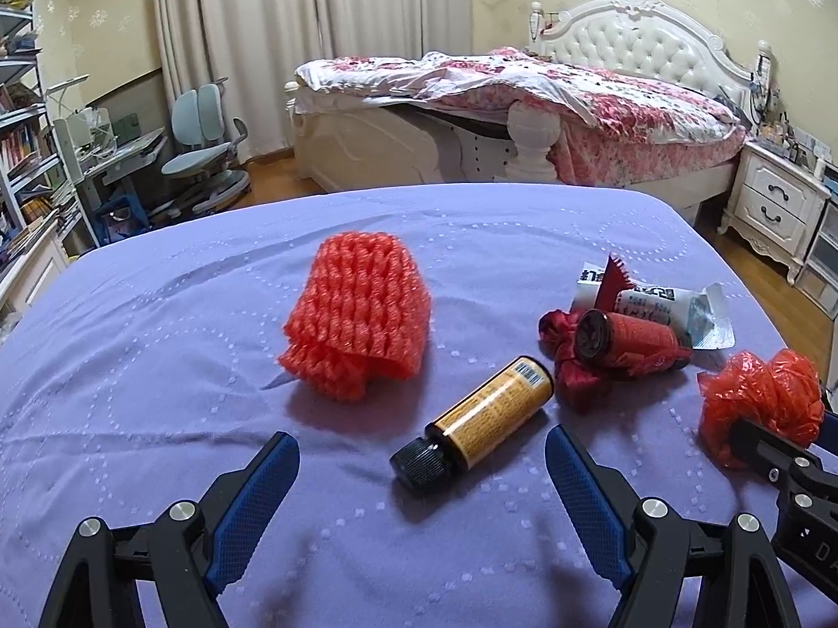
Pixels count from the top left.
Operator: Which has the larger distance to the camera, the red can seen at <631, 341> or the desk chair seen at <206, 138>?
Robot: I think the desk chair.
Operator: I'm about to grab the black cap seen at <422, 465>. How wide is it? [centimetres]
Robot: Around 1.8 cm, I'd say.
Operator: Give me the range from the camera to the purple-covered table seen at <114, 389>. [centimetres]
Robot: Depth: 17.3 cm.
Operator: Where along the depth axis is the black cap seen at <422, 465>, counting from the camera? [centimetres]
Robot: Maybe 12.1 cm.
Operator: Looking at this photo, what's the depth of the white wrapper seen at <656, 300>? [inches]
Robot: Looks like 6.4 in.
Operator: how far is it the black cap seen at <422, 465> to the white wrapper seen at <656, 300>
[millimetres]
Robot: Around 144 mm.
